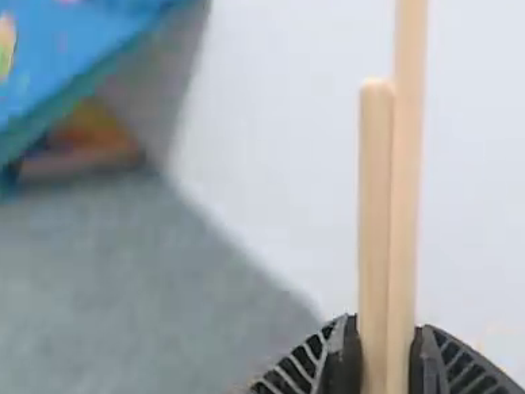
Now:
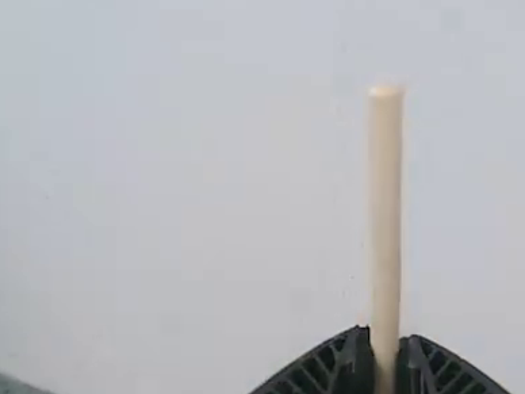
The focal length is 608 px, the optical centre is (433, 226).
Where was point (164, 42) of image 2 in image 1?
[449, 12]
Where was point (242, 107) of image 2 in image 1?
[489, 83]
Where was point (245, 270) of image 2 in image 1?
[431, 207]
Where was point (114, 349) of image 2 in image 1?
[295, 227]
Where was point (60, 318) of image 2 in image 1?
[263, 187]
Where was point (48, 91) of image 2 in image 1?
[336, 13]
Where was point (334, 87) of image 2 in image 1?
out of view
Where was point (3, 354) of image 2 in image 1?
[202, 196]
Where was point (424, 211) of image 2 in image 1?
out of view
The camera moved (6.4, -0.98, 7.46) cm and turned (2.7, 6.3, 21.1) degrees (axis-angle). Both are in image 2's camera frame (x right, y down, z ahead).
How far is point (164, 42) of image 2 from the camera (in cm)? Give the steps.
Match in image 1: (449, 12)
Lens distortion: small
With the camera's turn undone = (449, 12) rotated by (-2.7, -6.3, -21.1) degrees = (311, 62)
Disparity in x = 311 - 164 = 147 px
Pixels from centre = 311 - 433 = -122 px
Depth = (focal length · move right - pixels from centre · move ahead) / disparity = (608 · 6.4 - (-122) · 7.46) / 147 = (3891.2 - (-910.12)) / 147 = 4801.32 / 147 = 32.7 cm
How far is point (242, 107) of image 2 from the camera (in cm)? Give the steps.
Match in image 1: (489, 83)
Lens distortion: small
With the camera's turn undone = (489, 83) rotated by (-2.7, -6.3, -21.1) degrees = (374, 114)
Disparity in x = 374 - 242 = 132 px
Pixels from centre = 374 - 433 = -59 px
Depth = (focal length · move right - pixels from centre · move ahead) / disparity = (608 · 6.4 - (-59) · 7.46) / 132 = (3891.2 - (-440.14)) / 132 = 4331.34 / 132 = 32.8 cm
